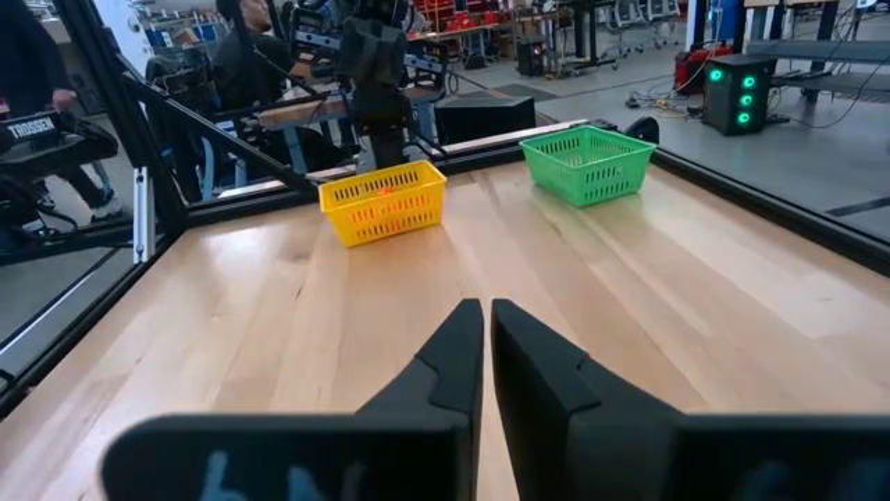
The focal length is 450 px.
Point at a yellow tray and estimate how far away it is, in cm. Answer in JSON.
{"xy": [381, 203], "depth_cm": 52.8}
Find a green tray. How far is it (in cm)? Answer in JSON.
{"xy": [604, 164], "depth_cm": 52.0}
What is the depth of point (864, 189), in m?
2.281
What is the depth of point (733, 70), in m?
3.161
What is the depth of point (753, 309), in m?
0.335
